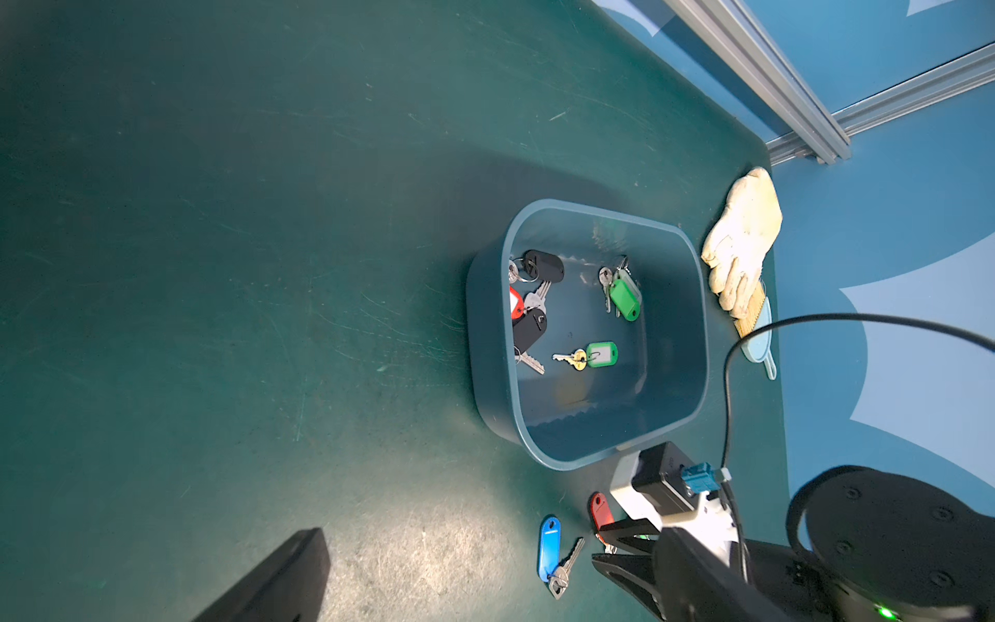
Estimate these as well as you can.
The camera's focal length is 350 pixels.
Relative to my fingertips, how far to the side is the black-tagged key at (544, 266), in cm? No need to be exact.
Estimate: 4 cm to the right.
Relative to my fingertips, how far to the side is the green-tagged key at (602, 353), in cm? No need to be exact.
Estimate: 11 cm to the right.
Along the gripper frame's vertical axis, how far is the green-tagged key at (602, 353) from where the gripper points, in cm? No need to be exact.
It's 8 cm down in the gripper's frame.
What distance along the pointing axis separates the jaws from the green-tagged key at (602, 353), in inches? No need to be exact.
9 in more.
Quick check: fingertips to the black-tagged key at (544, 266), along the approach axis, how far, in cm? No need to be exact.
Roughly 23 cm ahead of the tips.
